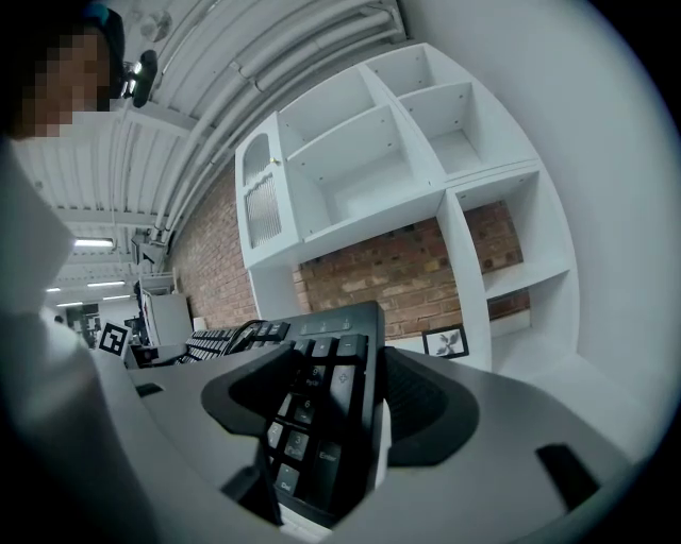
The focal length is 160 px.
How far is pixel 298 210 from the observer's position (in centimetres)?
49.0

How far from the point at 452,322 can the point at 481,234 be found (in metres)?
0.373

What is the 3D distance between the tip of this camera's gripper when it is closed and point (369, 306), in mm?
41

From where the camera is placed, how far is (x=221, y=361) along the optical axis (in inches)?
2.62

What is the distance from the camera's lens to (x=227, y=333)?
0.507 ft

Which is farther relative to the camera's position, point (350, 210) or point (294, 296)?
point (294, 296)

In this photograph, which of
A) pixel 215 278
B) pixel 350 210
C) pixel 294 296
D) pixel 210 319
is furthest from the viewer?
pixel 210 319

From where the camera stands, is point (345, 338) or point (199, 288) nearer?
point (345, 338)

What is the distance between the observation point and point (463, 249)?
32.8 cm

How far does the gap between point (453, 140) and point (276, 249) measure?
80.5 cm

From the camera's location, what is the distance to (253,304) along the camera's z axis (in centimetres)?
107.6

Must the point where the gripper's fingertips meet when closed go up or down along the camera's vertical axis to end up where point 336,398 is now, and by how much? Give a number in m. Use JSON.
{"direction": "down", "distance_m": 0.025}

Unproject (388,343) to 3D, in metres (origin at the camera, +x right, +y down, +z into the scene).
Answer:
(0.202, 0.307, 0.605)

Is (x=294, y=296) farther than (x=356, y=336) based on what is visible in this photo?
Yes

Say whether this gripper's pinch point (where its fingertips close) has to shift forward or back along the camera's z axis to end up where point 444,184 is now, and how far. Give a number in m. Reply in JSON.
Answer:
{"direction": "forward", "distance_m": 0.197}

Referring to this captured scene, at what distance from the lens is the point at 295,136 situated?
0.610m

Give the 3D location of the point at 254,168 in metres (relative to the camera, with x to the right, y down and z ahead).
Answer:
(-0.358, -0.426, 0.566)

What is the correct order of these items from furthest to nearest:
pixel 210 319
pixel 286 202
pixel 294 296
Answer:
1. pixel 210 319
2. pixel 294 296
3. pixel 286 202

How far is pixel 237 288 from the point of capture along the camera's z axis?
1.163 metres

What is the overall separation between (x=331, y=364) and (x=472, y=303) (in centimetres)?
42.9

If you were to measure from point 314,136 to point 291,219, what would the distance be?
1.938 feet

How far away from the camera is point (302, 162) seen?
1.723 ft

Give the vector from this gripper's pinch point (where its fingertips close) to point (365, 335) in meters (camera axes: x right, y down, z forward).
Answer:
(0.025, -0.006, 0.001)

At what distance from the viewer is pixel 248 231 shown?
571 millimetres

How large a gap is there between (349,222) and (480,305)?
377 millimetres

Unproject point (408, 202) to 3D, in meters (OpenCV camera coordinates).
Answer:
(0.164, -0.160, 0.351)

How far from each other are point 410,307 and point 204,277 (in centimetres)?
200.3
